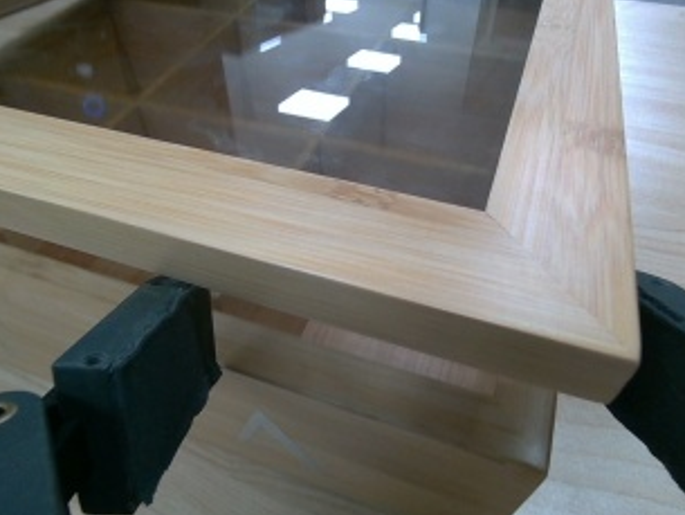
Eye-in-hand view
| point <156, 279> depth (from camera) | 8.3 cm |
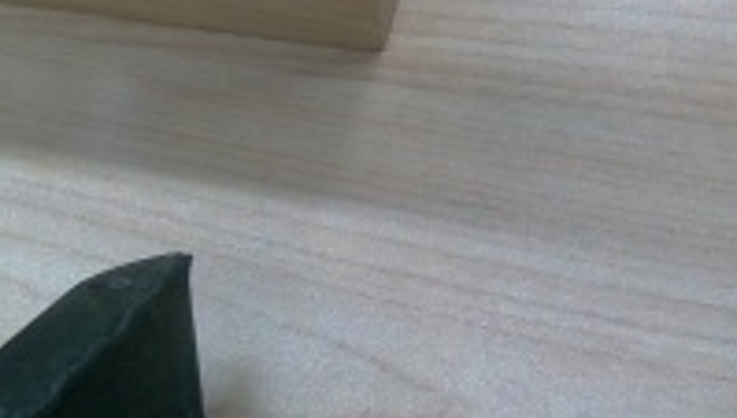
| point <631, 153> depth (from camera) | 11.7 cm |
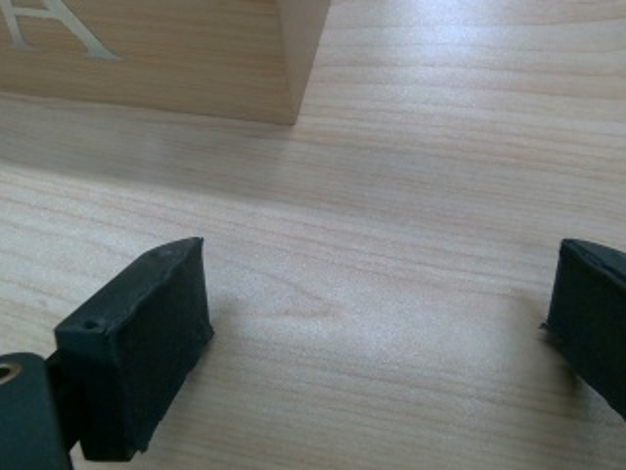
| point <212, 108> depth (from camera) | 13.2 cm |
